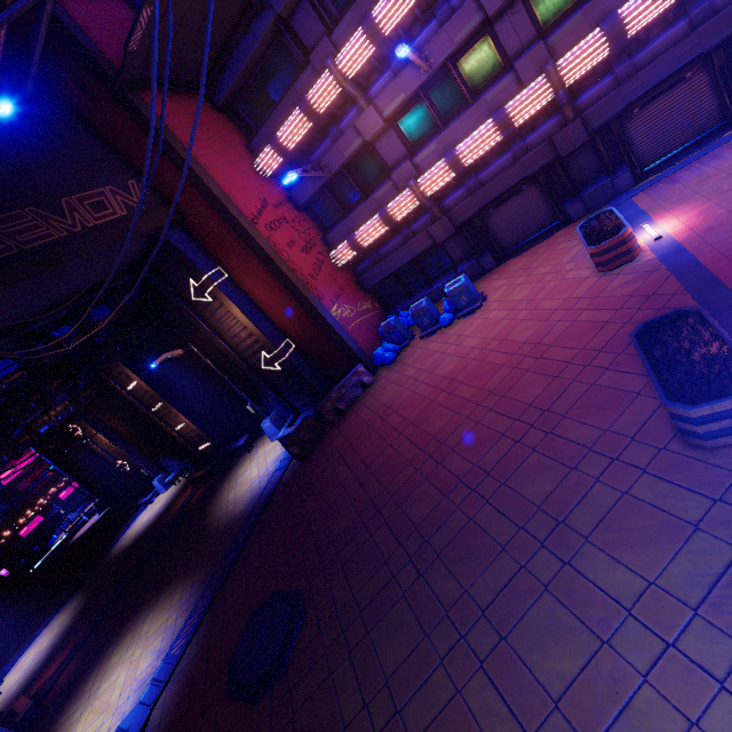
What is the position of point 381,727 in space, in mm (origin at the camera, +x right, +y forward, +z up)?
(215, 5090, -5034)

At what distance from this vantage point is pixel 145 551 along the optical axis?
17.6m

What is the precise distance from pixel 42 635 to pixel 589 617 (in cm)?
2638

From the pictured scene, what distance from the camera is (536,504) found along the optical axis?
6047 mm

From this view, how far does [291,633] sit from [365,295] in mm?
13475

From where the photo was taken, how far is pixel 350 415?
45.2 ft

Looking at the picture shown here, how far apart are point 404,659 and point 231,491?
12.5m

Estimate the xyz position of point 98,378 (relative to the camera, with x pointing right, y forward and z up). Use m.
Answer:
(-15.72, 21.55, -0.71)

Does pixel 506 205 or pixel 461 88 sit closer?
pixel 461 88

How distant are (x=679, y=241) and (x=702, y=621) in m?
8.37

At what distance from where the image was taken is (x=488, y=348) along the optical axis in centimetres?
1079

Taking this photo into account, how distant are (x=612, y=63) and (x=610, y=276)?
23.2 ft

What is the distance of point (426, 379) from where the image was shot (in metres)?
12.0

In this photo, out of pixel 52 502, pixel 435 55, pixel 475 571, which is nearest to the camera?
pixel 475 571

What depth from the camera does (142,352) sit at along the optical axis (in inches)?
746

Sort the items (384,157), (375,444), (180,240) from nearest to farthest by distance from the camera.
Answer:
(375,444)
(180,240)
(384,157)

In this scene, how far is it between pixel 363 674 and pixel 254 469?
38.2 ft

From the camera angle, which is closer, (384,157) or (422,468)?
(422,468)

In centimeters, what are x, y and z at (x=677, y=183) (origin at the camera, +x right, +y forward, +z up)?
(910, 1069, 533)

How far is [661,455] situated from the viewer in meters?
5.32

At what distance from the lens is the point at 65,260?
9.95 m

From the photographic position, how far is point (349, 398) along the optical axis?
1438 cm

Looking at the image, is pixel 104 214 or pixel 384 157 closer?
pixel 104 214
